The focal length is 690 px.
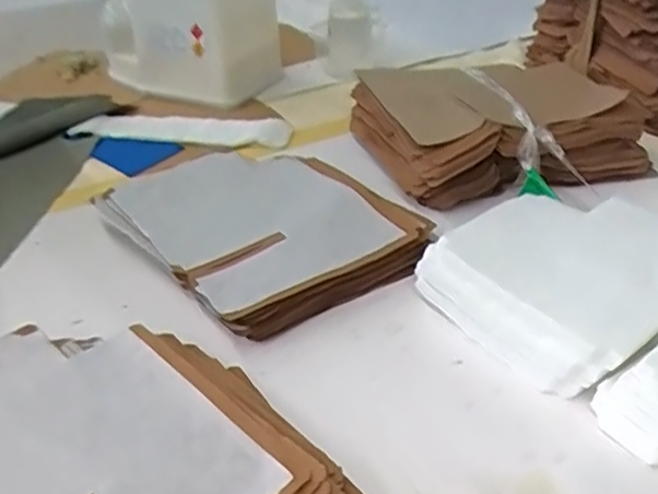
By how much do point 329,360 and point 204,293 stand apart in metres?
0.109

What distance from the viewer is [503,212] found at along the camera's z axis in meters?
0.572

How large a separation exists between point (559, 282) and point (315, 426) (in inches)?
8.18

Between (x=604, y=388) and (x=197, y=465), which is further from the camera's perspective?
(x=604, y=388)

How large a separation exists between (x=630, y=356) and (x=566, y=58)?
0.561 metres

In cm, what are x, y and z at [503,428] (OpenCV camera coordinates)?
(11.7, 12.2, 46.2)

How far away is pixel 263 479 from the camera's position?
0.381 metres

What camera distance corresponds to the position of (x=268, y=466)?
38.8 centimetres

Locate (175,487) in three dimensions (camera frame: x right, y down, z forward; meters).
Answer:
(-0.086, 0.135, 0.385)

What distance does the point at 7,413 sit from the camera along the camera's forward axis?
0.436 m

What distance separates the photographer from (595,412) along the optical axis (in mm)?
465

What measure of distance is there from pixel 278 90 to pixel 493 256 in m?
0.497

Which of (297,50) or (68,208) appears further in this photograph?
(297,50)

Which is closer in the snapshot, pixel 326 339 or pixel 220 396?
pixel 220 396

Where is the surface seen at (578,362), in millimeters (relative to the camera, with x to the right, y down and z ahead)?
(166, 77, 456)

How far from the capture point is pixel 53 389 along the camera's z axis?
1.483 feet

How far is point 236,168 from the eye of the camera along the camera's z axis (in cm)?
69.1

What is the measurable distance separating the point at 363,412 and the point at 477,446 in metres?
0.078

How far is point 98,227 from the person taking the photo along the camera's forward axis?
0.642 m

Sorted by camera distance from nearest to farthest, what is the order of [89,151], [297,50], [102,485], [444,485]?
[102,485] → [444,485] → [89,151] → [297,50]

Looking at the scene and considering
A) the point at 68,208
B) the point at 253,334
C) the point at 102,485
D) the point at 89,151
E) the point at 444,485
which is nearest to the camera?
the point at 102,485

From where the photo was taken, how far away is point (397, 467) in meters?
0.438

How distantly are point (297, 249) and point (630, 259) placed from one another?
0.265 metres
